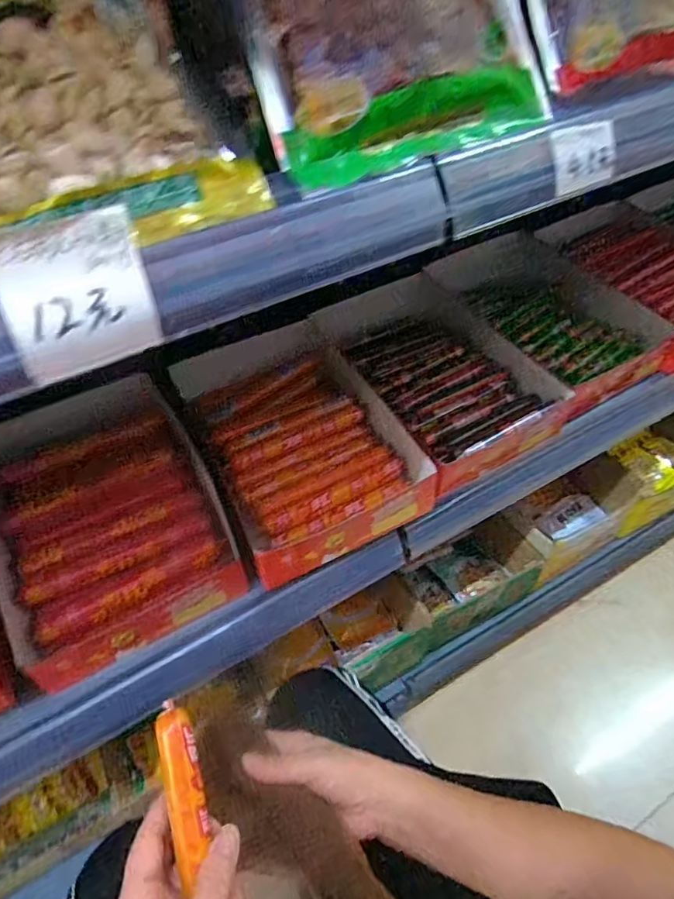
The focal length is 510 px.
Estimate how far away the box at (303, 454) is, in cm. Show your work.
Edge pixels: (262, 334), (359, 549)
Actual size ≈ 26.4 cm
Size in the image = √((359 − 262)² + (549 − 334)²) = 236 px
Depth = focal length × actual size / size in the image = 510 × 26.4 / 236 = 57.1 cm
